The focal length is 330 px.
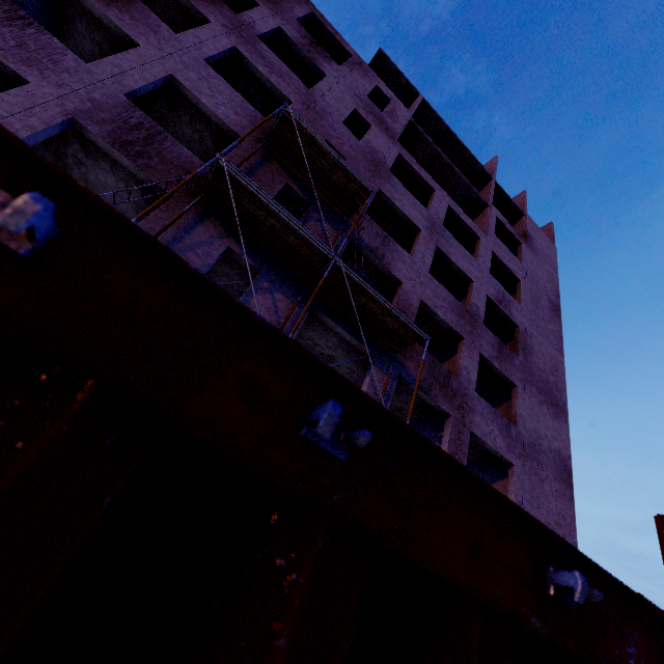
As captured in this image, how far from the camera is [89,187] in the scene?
439 inches

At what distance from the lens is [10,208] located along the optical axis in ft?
0.79

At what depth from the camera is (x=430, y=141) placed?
68.7ft

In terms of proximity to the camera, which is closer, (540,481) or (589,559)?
(589,559)

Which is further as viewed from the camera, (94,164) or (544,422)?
(544,422)

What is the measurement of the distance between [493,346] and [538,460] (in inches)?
215

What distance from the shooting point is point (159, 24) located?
1138 centimetres

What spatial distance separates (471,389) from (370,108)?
50.3 feet

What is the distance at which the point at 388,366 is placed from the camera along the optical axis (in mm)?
11773

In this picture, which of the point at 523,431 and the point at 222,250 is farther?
the point at 523,431

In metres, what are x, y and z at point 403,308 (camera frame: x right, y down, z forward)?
(2.86, -0.94, 13.37)

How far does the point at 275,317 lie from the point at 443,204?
13529mm

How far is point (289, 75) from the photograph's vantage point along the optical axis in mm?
14648

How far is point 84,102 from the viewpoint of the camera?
350 inches

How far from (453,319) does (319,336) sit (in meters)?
6.53

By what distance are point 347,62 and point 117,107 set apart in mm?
13814

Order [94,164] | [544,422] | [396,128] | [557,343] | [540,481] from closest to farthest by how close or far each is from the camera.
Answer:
[94,164] < [540,481] < [544,422] < [396,128] < [557,343]

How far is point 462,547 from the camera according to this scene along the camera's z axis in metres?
0.43

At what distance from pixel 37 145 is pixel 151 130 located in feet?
13.6

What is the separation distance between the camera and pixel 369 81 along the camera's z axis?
1880cm

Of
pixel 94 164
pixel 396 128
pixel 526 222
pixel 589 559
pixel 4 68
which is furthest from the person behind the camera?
pixel 526 222

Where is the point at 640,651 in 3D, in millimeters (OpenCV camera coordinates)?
(527, 544, 566)

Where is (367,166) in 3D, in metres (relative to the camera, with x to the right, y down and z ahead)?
(1.68, -7.77, 15.59)
